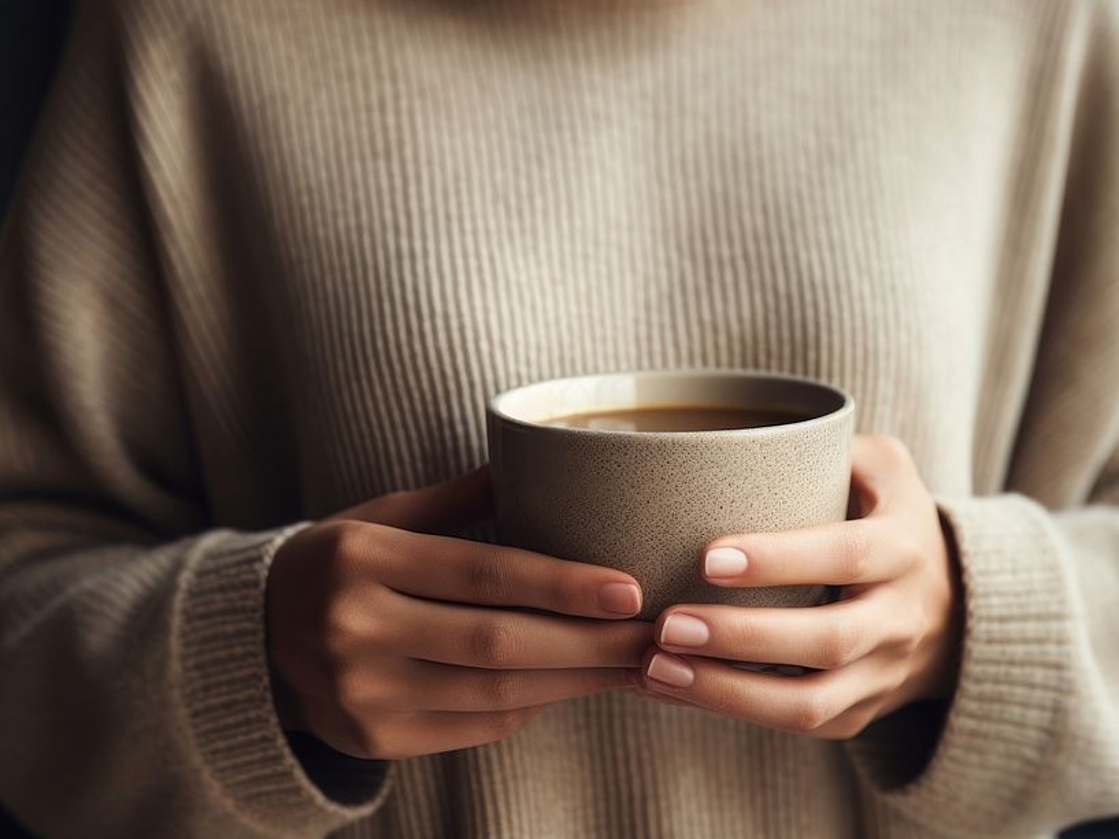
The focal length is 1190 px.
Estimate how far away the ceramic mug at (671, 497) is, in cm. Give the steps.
Endpoints: (491, 490), (850, 490)
True size ≈ 13.1 cm
Apparent size = 850 − 491 = 359 px
Distance from the camera = focal length × true size / apparent size = 1190 × 13.1 / 359 = 43.4 cm
